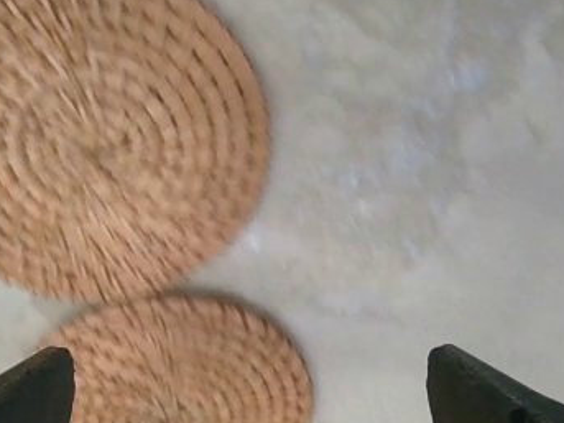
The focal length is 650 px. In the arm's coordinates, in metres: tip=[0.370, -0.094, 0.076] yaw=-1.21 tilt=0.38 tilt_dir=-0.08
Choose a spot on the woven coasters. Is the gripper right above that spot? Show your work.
Woven coasters: pixel (79, 124)
Going straight down, the gripper lands at: (218, 241)
Offset right in the image ≈ -0.037 m
Offset up in the image ≈ 0.038 m
Image right, in the arm's axes = (cos(yaw), sin(yaw)) = (cos(-1.21), sin(-1.21)) = (0.353, -0.936)
Image up, in the arm's axes = (-sin(yaw), cos(yaw)) = (0.936, 0.353)
Move = offset right · image right + offset up · image up = -0.037 · (0.353, -0.936) + 0.038 · (0.936, 0.353) = (0.023, 0.048) m
Target = tip + move = (0.370, -0.094) + (0.023, 0.048) = (0.393, -0.046) m
Length of the move = √(0.023² + 0.048²) = 0.053 m
Lined up (within 0.02 m)? 0.053 ≥ 0.02, so no
